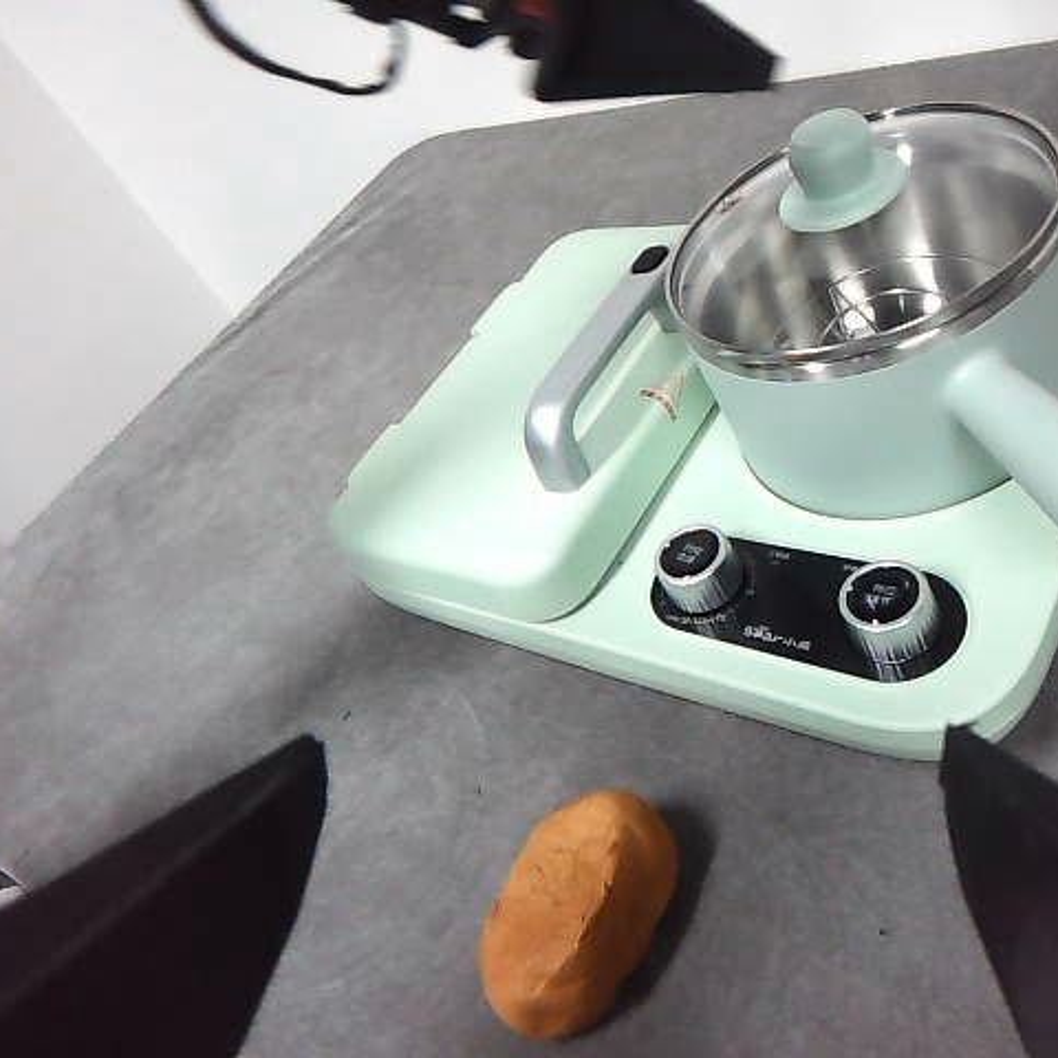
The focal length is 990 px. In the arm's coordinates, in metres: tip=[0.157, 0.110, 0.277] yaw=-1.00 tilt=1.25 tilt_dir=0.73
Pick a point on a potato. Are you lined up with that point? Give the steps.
Potato: at (580, 913)
Where the gripper would land if it went straight down: below the picture
Gap right in the picture ≈ -0.119 m
Gap up in the picture ≈ 0.102 m
Picture right, in the arm's axes = (cos(yaw), sin(yaw)) = (cos(-1.00), sin(-1.00)) = (0.540, -0.841)
Picture up, in the arm's axes = (-sin(yaw), cos(yaw)) = (0.841, 0.540)
Move = gap right · picture right + gap up · picture up = -0.119 · (0.540, -0.841) + 0.102 · (0.841, 0.540) = (0.022, 0.155) m
New position = tip + move = (0.157, 0.110) + (0.022, 0.155) = (0.179, 0.265) m
Distance to move = √(0.022² + 0.155²) = 0.157 m
Lined up (within 0.02 m)? 0.157 ≥ 0.02, so no
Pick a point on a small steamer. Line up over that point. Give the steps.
Small steamer: at (902, 375)
Where the gripper would land if it went straight down: below the picture
Gap right in the picture ≈ 0.047 m
Gap up in the picture ≈ 0.227 m
Picture right, in the arm's axes = (cos(yaw), sin(yaw)) = (cos(-1.00), sin(-1.00)) = (0.540, -0.841)
Picture up, in the arm's axes = (-sin(yaw), cos(yaw)) = (0.841, 0.540)
Move = gap right · picture right + gap up · picture up = 0.047 · (0.540, -0.841) + 0.227 · (0.841, 0.540) = (0.216, 0.083) m
New position = tip + move = (0.157, 0.110) + (0.216, 0.083) = (0.373, 0.193) m
Distance to move = √(0.216² + 0.083²) = 0.231 m
Lined up before the move (within 0.02 m)? 0.231 ≥ 0.02, so no
